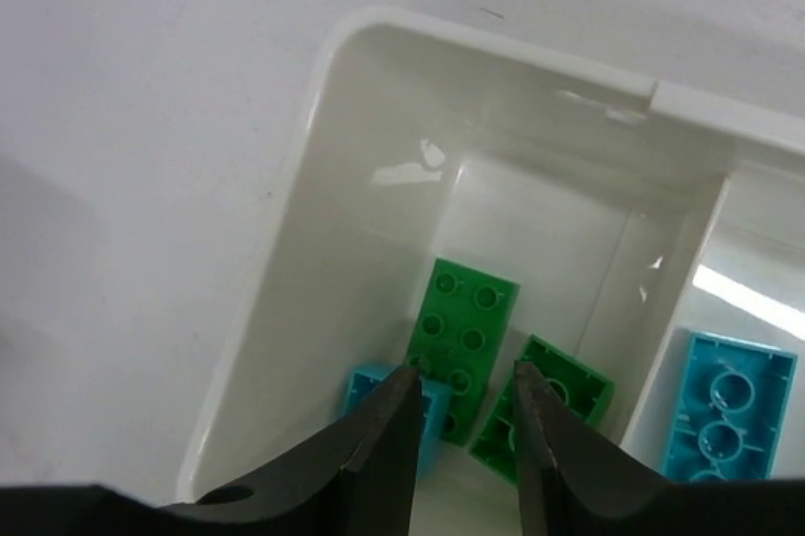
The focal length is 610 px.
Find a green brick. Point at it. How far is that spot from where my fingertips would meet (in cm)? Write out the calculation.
Where the fingertips would meet: pixel (465, 377), depth ≈ 14.9 cm
Green brick: pixel (468, 305), depth ≈ 22.2 cm
Forward = object depth - fingertip depth = 22.2 - 14.9 = 7.3 cm
Right of the fingertips ≈ -0.1 cm
Down from the fingertips ≈ -1.7 cm
Straight-line distance = √(forward² + right² + down²) = √(7.3² + (-0.1)² + (-1.7)²) = 7.5 cm
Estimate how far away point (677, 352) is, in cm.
21.2
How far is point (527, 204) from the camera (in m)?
0.227
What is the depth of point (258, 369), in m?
0.162
